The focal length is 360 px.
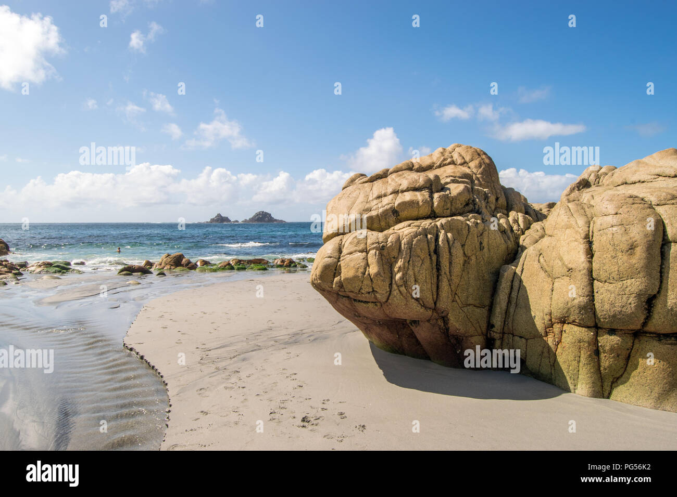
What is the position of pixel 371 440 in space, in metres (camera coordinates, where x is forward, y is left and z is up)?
(4.32, -0.40, -2.34)

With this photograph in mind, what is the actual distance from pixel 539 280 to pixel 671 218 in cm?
175

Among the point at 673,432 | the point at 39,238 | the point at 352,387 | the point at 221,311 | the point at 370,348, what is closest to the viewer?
the point at 673,432

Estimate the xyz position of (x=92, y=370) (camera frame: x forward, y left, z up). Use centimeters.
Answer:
(672, 465, -231)

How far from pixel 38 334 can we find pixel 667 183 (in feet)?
43.4

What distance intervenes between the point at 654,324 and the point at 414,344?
3496mm

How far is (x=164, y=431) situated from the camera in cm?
468

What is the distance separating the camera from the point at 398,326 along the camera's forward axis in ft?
21.7

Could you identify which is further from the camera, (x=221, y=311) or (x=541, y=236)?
(x=221, y=311)

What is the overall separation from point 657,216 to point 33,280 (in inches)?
932

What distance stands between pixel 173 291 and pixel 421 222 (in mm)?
12071

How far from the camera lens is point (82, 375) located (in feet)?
21.4

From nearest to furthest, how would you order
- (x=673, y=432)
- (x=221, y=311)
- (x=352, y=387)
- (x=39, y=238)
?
(x=673, y=432)
(x=352, y=387)
(x=221, y=311)
(x=39, y=238)

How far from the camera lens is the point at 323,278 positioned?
6012 millimetres

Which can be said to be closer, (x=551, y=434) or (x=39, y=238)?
(x=551, y=434)

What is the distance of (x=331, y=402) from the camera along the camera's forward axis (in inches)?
208

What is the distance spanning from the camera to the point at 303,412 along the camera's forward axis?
5.00 meters

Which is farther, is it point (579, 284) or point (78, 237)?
point (78, 237)

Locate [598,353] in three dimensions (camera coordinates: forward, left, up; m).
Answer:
(4.92, -3.60, -1.46)

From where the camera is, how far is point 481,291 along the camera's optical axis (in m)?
6.06

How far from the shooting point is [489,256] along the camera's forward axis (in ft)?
20.5

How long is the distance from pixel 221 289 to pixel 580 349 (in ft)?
42.1
